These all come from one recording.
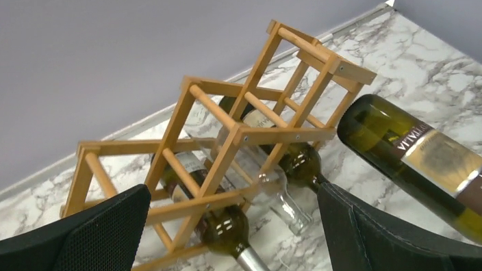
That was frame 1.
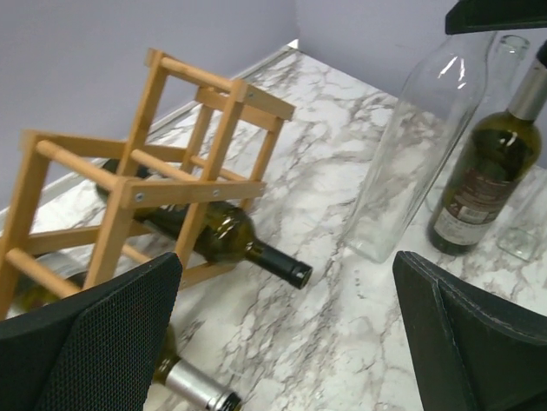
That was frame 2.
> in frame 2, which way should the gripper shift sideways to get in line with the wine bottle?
left
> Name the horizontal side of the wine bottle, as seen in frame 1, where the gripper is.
left
